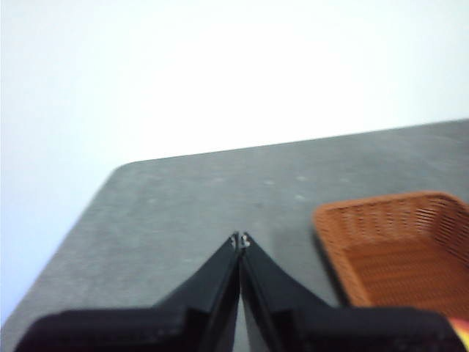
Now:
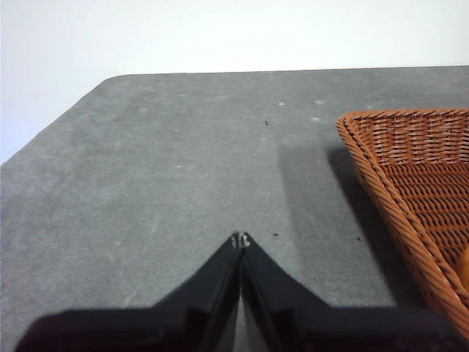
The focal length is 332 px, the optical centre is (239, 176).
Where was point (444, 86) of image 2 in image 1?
[407, 151]
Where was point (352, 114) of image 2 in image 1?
[323, 207]
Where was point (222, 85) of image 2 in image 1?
[217, 166]
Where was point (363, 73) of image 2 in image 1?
[338, 142]
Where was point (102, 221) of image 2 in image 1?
hidden
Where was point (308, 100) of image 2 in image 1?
[291, 176]
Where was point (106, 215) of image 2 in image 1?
hidden
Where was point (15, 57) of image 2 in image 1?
[34, 158]
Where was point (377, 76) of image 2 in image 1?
[350, 144]
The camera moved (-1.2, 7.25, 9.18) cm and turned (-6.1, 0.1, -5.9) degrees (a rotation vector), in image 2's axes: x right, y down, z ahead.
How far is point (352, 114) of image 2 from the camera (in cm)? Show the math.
Match in image 1: (323, 207)
Lens distortion: small
With the camera's turn undone = (323, 207) rotated by (6.1, -0.1, 5.9) degrees = (320, 180)
Disparity in y = 180 − 114 = 66 px
Pixels from centre = 180 − 176 = 4 px
Depth = (focal length × move down − pixels from centre × move ahead) / disparity = (332 × 7.25 − 4 × 9.18) / 66 = (2407 − 36.72) / 66 = 2370.28 / 66 = 35.9 cm
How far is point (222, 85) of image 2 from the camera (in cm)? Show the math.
Match in image 1: (217, 166)
Lens distortion: small
With the camera's turn undone = (217, 166) rotated by (6.1, -0.1, 5.9) degrees = (219, 128)
Disparity in y = 128 − 85 = 43 px
Pixels from centre = 128 − 176 = -48 px
Depth = (focal length × move down − pixels from centre × move ahead) / disparity = (332 × 7.25 − (-48) × 9.18) / 43 = (2407 − (-440.64)) / 43 = 2847.64 / 43 = 66.2 cm
